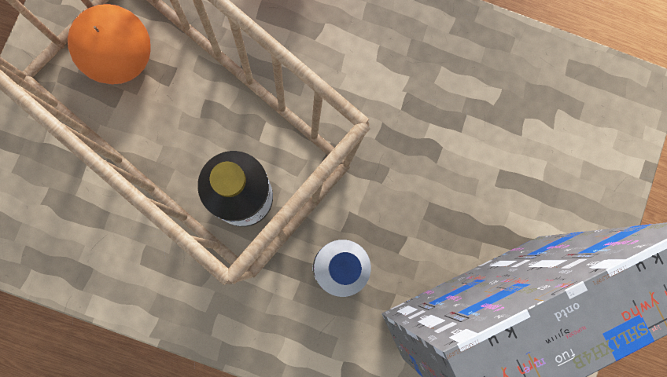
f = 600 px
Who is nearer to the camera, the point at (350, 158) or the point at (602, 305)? Of the point at (350, 158) and the point at (602, 305), nearest the camera position is the point at (602, 305).
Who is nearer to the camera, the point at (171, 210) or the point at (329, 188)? Of the point at (171, 210) and the point at (329, 188), nearest the camera position is the point at (171, 210).
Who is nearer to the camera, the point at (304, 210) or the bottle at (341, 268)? Of the point at (304, 210) and the bottle at (341, 268), nearest the camera position is the bottle at (341, 268).
